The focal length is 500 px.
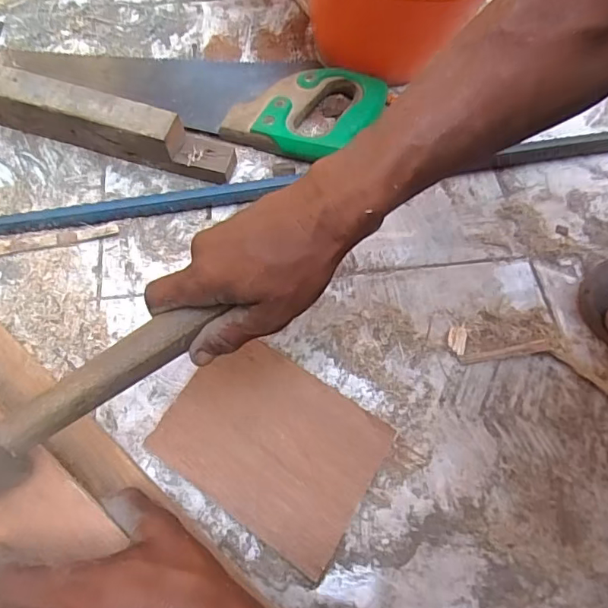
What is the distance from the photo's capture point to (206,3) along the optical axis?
58.2 centimetres

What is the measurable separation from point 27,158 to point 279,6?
35.6 centimetres

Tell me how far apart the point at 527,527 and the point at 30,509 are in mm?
347

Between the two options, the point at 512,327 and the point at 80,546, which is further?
the point at 512,327

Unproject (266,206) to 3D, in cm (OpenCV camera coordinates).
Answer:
(-2.4, -6.2, 30.3)

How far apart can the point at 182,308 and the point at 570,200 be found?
1.334 ft

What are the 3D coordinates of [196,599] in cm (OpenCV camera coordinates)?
(-5.8, 15.3, 27.6)

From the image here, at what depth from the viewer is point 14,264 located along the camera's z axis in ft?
1.437

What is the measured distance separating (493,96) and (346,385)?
248mm

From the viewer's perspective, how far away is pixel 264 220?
0.975ft

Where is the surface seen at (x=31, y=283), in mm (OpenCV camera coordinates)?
(-249, -20, 434)

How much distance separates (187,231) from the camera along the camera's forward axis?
0.468 metres

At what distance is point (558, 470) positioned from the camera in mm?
420

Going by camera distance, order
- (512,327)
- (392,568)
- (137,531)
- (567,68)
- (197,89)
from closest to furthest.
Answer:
1. (567,68)
2. (137,531)
3. (392,568)
4. (512,327)
5. (197,89)

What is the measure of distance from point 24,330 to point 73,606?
238 millimetres

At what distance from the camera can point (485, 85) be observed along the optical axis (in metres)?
0.274

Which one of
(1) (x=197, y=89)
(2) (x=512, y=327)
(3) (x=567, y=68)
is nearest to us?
(3) (x=567, y=68)

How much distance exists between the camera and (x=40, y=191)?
1.542 feet

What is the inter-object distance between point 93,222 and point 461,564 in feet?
1.348

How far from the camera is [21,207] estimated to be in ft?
1.510

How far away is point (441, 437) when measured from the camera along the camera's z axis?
1.385ft

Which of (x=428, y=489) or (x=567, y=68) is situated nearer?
(x=567, y=68)

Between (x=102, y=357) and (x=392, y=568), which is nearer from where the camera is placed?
(x=102, y=357)
